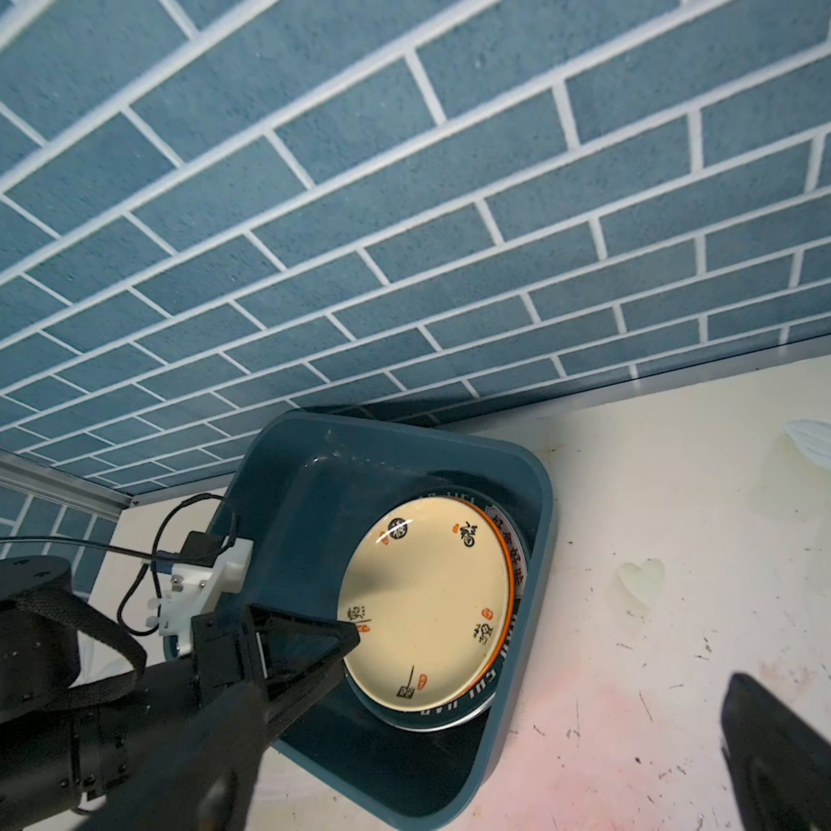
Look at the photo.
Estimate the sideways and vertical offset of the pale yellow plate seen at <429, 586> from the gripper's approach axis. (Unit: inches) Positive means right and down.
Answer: (-1.8, 7.7)
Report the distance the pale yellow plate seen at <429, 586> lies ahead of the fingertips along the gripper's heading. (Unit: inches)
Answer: 9.1
